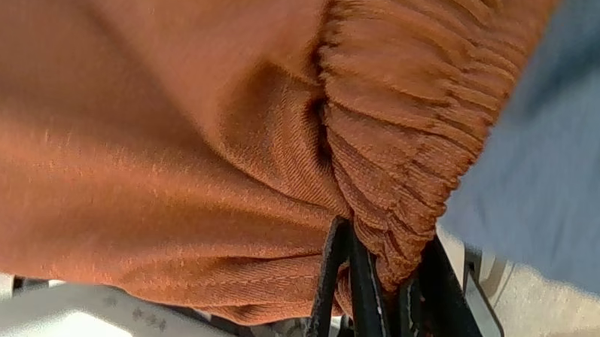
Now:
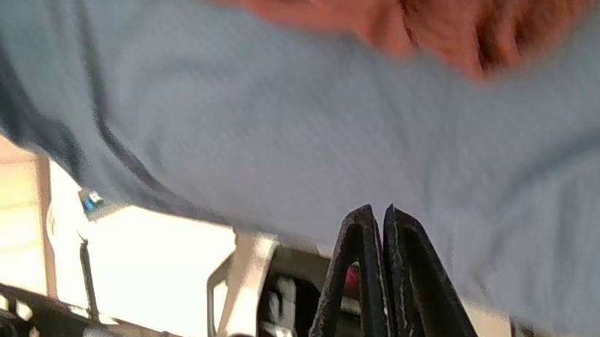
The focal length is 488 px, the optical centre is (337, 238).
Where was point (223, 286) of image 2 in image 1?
hidden
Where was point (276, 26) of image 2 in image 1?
out of view
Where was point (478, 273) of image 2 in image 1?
[480, 194]
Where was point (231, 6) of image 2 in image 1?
out of view
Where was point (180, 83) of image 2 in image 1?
out of view
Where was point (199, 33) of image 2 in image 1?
out of view
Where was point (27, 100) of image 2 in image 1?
out of view
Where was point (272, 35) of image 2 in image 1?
out of view
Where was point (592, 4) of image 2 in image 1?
out of view
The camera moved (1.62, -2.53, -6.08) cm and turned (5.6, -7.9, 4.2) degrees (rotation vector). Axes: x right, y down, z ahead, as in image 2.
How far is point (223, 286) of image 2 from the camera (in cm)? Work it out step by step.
In image 1: hidden, so can't triangulate
Estimated depth ≈ 85.4 cm
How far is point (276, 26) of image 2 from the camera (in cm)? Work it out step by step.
In image 1: out of view, so can't triangulate
Estimated depth ≈ 28.7 cm
